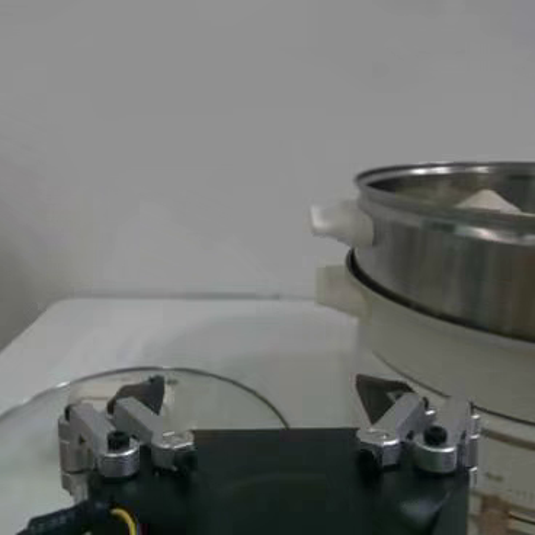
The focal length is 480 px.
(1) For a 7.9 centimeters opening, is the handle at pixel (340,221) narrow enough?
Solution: Yes.
